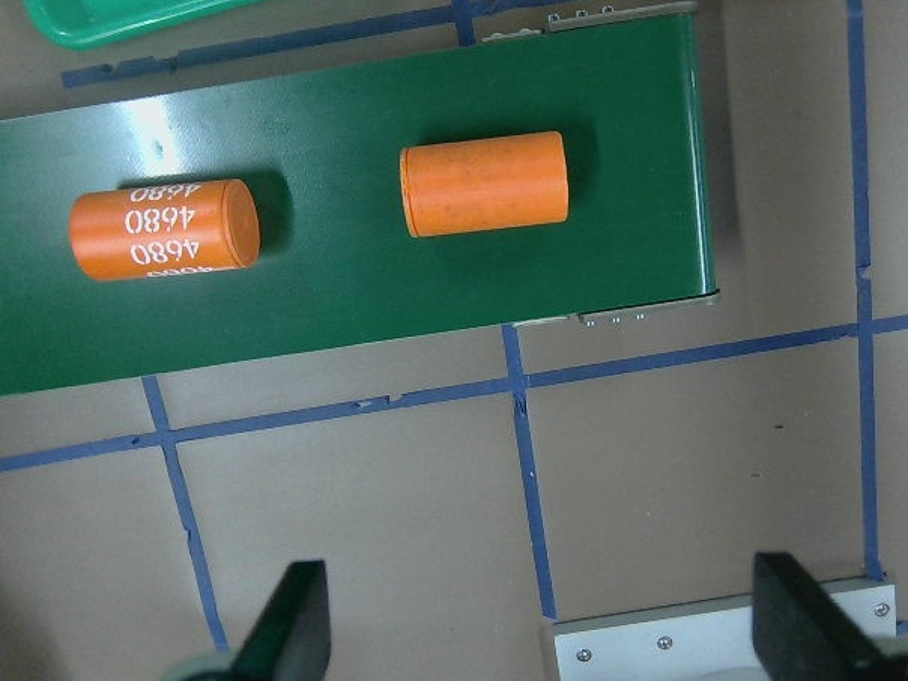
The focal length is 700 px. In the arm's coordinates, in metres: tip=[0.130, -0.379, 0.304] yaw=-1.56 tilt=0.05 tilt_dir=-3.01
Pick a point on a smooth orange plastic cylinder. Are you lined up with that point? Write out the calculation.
Smooth orange plastic cylinder: pixel (496, 184)
Going straight down, the gripper lands at: (499, 330)
Gap right in the image ~ -0.003 m
Gap up in the image ~ 0.093 m
Image right, in the arm's axes = (cos(yaw), sin(yaw)) = (cos(-1.56), sin(-1.56)) = (0.011, -1.000)
Image up, in the arm's axes = (-sin(yaw), cos(yaw)) = (1.000, 0.011)
Move = gap right * image right + gap up * image up = -0.003 * (0.011, -1.000) + 0.093 * (1.000, 0.011) = (0.093, 0.004) m
Goal = tip + move = (0.130, -0.379) + (0.093, 0.004) = (0.223, -0.375) m
Distance to move = sqrt(0.093**2 + 0.004**2) = 0.093 m
Lined up (within 0.02 m)? 0.093 >= 0.02, so no
